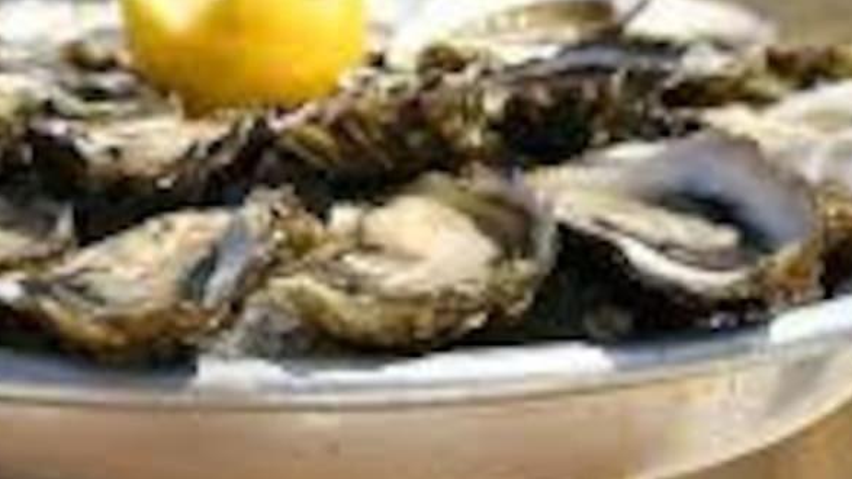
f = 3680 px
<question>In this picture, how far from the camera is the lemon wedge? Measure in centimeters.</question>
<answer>96.4</answer>
